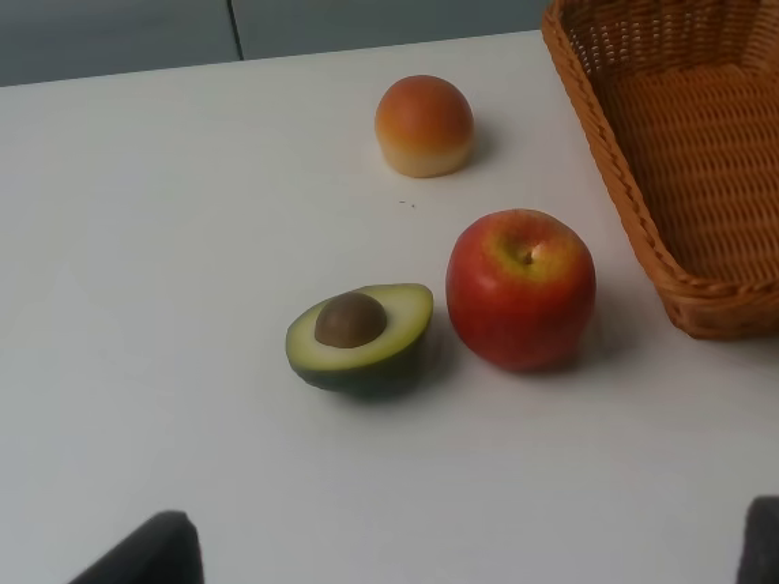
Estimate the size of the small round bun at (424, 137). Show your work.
Actual span ≈ 6.5 cm
Edges: (424, 76), (424, 176)
Span in pixels = 176 − 76 = 100 px
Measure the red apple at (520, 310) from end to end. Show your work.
Actual span ≈ 8.7 cm
Edges: (520, 210), (520, 370)
Span in pixels = 370 − 210 = 160 px
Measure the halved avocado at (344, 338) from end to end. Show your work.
Actual span ≈ 7.3 cm
Edges: (286, 338), (422, 338)
Span in pixels = 422 − 286 = 136 px
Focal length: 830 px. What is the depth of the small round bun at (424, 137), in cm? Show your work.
Distance = focal length × actual span ÷ span in pixels = 830 × 6.5 ÷ 100 = 54.0 cm
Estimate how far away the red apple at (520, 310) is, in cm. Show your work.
Distance = focal length × actual span ÷ span in pixels = 830 × 8.7 ÷ 160 = 45.1 cm
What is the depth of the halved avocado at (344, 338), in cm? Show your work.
Distance = focal length × actual span ÷ span in pixels = 830 × 7.3 ÷ 136 = 44.6 cm
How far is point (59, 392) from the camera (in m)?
0.460
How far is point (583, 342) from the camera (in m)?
0.478
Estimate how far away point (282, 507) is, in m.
0.415
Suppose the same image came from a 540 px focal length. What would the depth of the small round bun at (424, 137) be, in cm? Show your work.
Distance = focal length × actual span ÷ span in pixels = 540 × 6.5 ÷ 100 = 35.1 cm
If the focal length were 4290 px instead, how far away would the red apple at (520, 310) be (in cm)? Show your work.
Distance = focal length × actual span ÷ span in pixels = 4290 × 8.7 ÷ 160 = 233.3 cm
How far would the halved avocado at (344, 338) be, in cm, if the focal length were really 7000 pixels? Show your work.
Distance = focal length × actual span ÷ span in pixels = 7000 × 7.3 ÷ 136 = 375.7 cm
